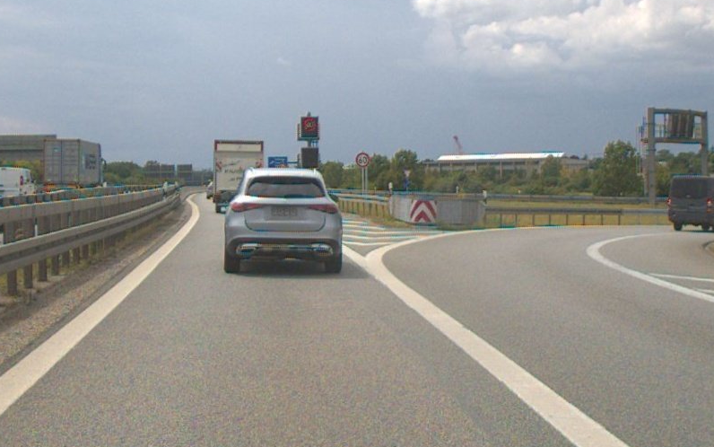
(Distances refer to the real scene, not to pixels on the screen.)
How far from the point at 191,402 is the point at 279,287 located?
388 inches

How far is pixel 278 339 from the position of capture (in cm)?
1352

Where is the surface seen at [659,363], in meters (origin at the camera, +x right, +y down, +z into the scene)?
(2.50, 1.10, 12.15)

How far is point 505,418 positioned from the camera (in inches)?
365

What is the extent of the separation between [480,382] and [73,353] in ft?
12.3

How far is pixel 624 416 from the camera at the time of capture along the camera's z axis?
939 cm

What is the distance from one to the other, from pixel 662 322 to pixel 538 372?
4505mm

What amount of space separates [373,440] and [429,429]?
1.64ft

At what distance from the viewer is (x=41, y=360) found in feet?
39.3

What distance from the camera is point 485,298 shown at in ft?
60.3

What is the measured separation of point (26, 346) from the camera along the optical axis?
43.4 feet

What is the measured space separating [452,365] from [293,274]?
10868mm

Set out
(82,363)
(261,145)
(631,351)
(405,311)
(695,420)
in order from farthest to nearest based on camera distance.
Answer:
(261,145), (405,311), (631,351), (82,363), (695,420)

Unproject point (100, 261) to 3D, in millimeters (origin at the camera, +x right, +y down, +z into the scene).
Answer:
(-4728, 670, 26590)

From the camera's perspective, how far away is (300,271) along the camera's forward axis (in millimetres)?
23322

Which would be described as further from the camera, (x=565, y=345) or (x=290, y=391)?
(x=565, y=345)

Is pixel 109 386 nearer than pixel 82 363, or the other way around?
pixel 109 386

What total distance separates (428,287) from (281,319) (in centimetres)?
479

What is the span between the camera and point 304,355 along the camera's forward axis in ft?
40.5

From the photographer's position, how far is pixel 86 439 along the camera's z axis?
8.44 meters

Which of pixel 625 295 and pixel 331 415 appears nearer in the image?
pixel 331 415

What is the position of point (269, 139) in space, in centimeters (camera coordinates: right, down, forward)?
(-385, -352, 6338)

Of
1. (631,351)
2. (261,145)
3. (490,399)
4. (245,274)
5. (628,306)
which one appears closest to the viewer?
(490,399)
